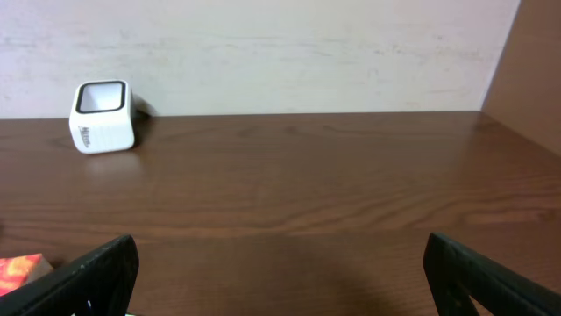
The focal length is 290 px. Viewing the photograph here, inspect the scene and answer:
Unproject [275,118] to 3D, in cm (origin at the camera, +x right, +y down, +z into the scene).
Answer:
(-0.5, -8.1, 59.8)

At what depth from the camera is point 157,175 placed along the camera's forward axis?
1.360 ft

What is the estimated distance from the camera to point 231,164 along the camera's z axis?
44.5 centimetres

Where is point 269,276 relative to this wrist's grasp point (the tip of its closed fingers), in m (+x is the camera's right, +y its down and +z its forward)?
(-0.008, 0.080, 0.179)

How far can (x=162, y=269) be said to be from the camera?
0.914 feet

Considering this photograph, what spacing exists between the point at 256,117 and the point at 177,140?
0.567 feet

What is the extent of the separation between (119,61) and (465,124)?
2.330ft

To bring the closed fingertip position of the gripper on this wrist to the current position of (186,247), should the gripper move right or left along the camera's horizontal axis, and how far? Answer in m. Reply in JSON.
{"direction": "left", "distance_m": 0.097}

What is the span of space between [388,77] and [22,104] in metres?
0.750

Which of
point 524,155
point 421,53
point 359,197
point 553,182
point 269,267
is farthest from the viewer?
point 421,53

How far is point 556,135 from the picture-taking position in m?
0.500

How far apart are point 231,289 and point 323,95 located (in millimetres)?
454

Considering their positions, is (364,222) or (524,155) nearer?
(364,222)

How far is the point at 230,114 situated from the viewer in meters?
0.613

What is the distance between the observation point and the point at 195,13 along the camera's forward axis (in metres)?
0.507

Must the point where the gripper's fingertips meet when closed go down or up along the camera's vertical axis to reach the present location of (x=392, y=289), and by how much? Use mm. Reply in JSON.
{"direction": "down", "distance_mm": 89}

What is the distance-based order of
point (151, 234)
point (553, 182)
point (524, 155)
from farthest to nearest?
point (524, 155) → point (553, 182) → point (151, 234)

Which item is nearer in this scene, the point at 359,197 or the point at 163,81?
the point at 359,197

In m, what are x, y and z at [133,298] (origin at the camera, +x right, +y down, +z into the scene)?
(-0.129, 0.126, 0.251)

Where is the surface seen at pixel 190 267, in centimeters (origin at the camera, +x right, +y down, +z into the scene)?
(-8.7, 11.0, 28.1)

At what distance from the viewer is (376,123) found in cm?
58.7

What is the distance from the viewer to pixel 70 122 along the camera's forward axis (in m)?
0.424

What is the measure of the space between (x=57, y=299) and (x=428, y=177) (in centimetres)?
45.6

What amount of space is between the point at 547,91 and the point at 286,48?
1.586 feet

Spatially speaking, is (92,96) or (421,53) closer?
(92,96)

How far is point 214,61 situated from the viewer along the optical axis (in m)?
0.552

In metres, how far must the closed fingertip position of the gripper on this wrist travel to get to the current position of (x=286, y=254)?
0.213
